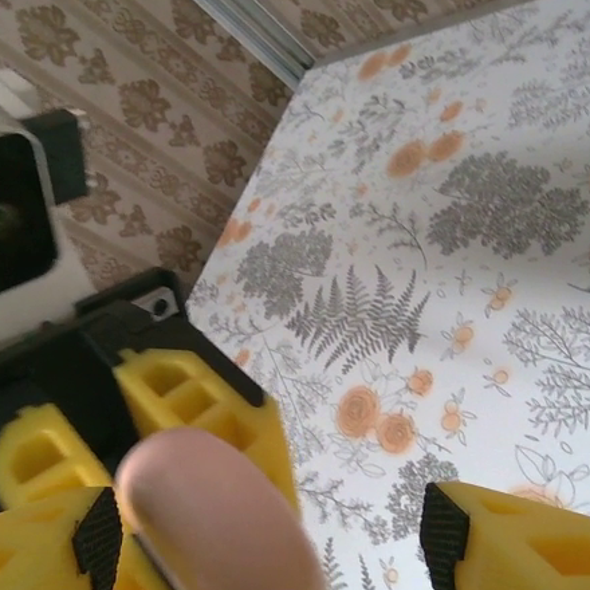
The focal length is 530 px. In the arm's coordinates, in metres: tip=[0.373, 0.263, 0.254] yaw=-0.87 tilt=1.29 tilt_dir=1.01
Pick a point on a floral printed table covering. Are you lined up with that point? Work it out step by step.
Floral printed table covering: at (468, 189)
Where the gripper would land if lowered straight down: (272, 508)
Offset right in the image ~ 0.000 m
Offset up in the image ~ 0.304 m
Image right, in the arm's axes = (cos(yaw), sin(yaw)) = (cos(-0.87), sin(-0.87)) = (0.645, -0.764)
Image up, in the arm's axes = (-sin(yaw), cos(yaw)) = (0.764, 0.645)
Move = offset right * image right + offset up * image up = 0.000 * (0.645, -0.764) + 0.304 * (0.764, 0.645) = (0.232, 0.196) m
Target = tip + move = (0.373, 0.263) + (0.232, 0.196) = (0.605, 0.459) m
Distance to move = sqrt(0.232**2 + 0.196**2) = 0.304 m
Lined up (within 0.02 m)? 0.304 >= 0.02, so no
